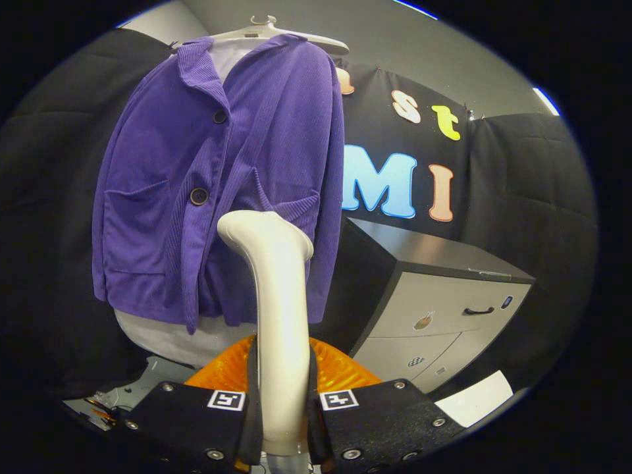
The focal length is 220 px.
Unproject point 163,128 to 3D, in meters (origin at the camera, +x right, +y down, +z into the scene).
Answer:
(-0.206, -0.185, 0.211)

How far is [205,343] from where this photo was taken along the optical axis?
266 mm

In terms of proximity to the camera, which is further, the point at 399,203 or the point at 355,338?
the point at 399,203

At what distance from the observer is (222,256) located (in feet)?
0.800

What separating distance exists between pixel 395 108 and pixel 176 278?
111.7 cm

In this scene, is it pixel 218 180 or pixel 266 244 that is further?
pixel 218 180

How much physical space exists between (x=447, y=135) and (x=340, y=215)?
106.7 cm

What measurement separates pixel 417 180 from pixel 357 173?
29.7cm

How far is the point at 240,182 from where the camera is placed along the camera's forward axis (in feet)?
0.765

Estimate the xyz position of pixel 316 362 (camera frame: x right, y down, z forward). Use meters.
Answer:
(0.003, 0.077, 0.098)

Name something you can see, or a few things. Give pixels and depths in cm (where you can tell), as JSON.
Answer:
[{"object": "pale garment", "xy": [170, 336], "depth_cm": 25.8}, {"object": "white hanger", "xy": [276, 32]}, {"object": "white sheet", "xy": [476, 399]}, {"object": "jacket", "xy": [223, 178], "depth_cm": 23.1}, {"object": "garment steamer", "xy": [279, 316], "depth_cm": 11.3}, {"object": "drawer cabinet", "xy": [434, 309], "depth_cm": 32.3}]

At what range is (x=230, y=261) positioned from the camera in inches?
9.77

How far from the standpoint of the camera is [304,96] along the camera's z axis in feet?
0.805

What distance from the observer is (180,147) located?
0.223 meters

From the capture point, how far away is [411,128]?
0.829 metres

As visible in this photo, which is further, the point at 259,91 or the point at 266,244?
the point at 259,91

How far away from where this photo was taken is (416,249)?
364mm

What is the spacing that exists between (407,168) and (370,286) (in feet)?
2.383
